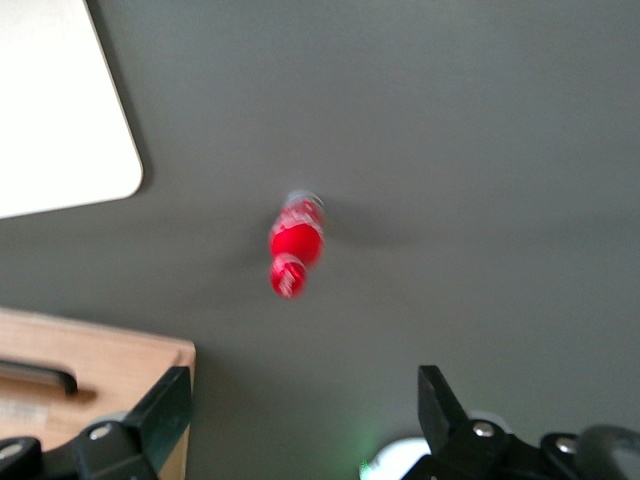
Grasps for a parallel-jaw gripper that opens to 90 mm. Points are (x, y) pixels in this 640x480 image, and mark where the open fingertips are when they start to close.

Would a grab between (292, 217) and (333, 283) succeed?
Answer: No

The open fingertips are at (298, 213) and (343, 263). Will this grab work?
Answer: No

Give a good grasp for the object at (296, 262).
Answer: [[263, 252], [320, 261]]

